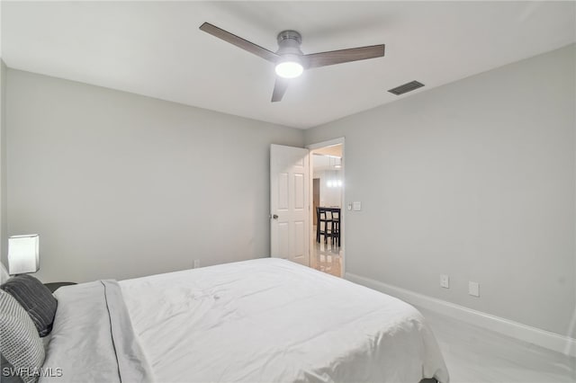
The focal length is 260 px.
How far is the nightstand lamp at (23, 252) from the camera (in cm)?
213.1
